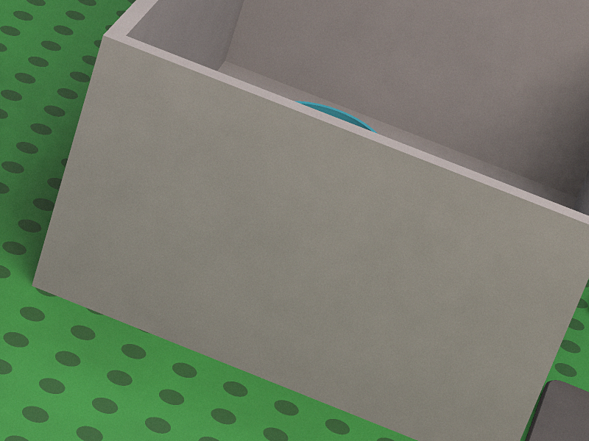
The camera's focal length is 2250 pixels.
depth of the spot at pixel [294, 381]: 1.32 m
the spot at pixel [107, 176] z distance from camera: 1.29 m
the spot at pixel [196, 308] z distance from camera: 1.31 m
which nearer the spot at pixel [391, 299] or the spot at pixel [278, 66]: the spot at pixel [391, 299]
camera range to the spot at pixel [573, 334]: 1.48 m
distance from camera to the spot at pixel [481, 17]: 1.61 m
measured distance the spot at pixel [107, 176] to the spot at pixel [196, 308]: 0.09 m
